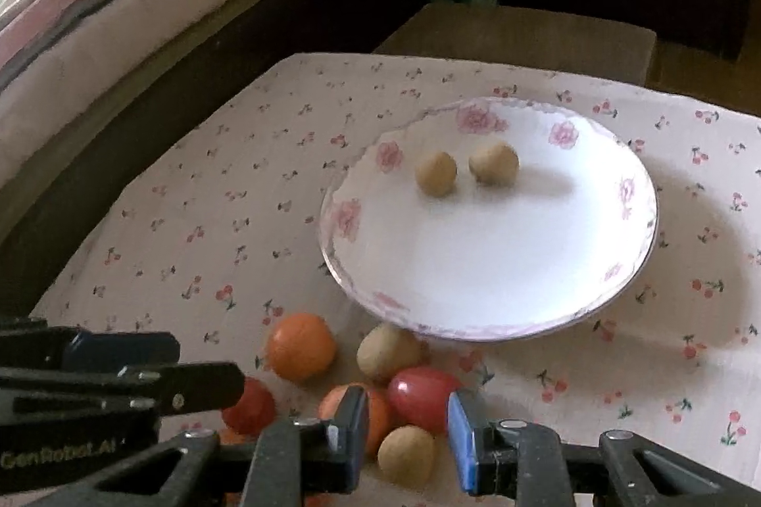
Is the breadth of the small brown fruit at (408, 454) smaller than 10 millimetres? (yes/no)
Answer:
no
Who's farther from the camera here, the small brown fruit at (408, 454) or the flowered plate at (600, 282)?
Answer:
the flowered plate
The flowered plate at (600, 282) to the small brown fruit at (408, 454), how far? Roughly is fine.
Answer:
around 0.12 metres
